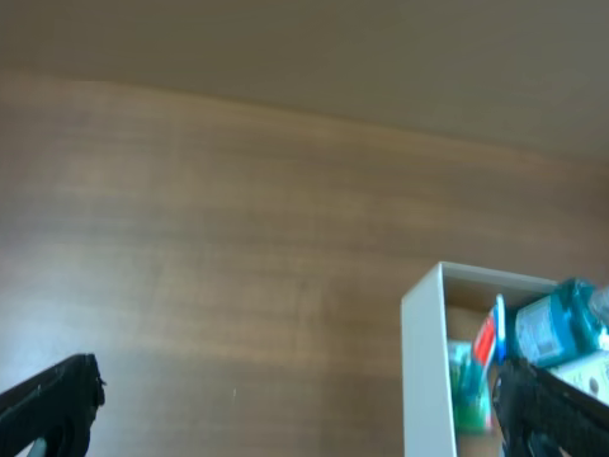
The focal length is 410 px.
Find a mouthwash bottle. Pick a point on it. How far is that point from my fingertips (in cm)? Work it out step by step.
Where the fingertips would meet: pixel (295, 375), depth: about 9.5 cm
Mouthwash bottle: pixel (561, 328), depth: about 40.7 cm
Ahead = object depth - fingertip depth = 40.7 - 9.5 = 31.2 cm
Right of the fingertips: about 26.2 cm
Down from the fingertips: about 6.4 cm
Distance = sqrt(ahead^2 + right^2 + down^2) = sqrt(31.2^2 + 26.2^2 + 6.4^2) = 41.2 cm
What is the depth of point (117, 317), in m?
0.447
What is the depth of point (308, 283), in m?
0.504
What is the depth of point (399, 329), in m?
0.492
